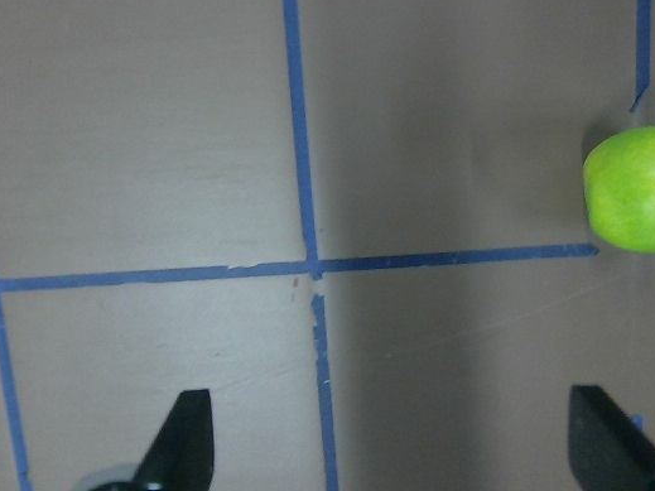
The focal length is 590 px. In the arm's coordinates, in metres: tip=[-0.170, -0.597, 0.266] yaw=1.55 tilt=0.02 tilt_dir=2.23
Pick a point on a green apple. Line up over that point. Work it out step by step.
Green apple: at (648, 176)
Going straight down, the gripper lands at: (355, 232)
Error right in the image ≈ 0.177 m
Error up in the image ≈ 0.044 m
Image right, in the arm's axes = (cos(yaw), sin(yaw)) = (cos(1.55), sin(1.55)) = (0.021, 1.000)
Image up, in the arm's axes = (-sin(yaw), cos(yaw)) = (-1.000, 0.021)
Move = error right × image right + error up × image up = 0.177 × (0.021, 1.000) + 0.044 × (-1.000, 0.021) = (-0.040, 0.178) m
Target = tip + move = (-0.170, -0.597) + (-0.040, 0.178) = (-0.210, -0.419) m
Length of the move = √((-0.040)² + 0.178²) = 0.182 m
Already lined up (within 0.02 m)? 0.182 ≥ 0.02, so no
